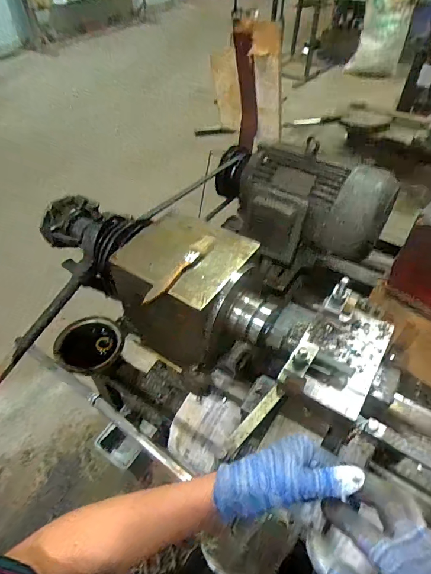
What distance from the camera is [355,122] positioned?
1.340 meters

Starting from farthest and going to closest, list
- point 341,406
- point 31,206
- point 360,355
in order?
1. point 31,206
2. point 360,355
3. point 341,406

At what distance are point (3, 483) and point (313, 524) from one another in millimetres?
1320

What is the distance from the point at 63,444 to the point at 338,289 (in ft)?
4.109

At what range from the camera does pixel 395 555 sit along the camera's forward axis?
0.268 meters

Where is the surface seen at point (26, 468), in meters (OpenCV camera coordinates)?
(-0.679, 0.653, 1.294)

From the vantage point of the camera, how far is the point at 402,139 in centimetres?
124.0

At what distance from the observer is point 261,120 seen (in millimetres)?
998

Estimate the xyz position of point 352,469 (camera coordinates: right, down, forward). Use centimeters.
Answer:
(12.2, 16.2, 31.9)

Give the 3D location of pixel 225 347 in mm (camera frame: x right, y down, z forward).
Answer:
(18, 107, 636)

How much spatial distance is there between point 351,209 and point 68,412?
131.6cm

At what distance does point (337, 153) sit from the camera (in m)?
1.391

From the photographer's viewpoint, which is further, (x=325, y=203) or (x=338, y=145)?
(x=338, y=145)

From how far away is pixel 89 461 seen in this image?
128.6cm

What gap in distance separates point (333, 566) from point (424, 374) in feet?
1.671

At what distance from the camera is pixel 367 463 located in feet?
1.605

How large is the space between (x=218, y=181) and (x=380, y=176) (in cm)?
35.1

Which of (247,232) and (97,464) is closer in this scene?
(247,232)

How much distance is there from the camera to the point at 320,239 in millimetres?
737

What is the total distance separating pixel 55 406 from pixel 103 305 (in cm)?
87.2

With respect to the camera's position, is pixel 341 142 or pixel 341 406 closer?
pixel 341 406

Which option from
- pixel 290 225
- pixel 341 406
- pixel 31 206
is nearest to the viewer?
pixel 341 406

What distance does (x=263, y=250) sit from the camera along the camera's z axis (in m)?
0.754
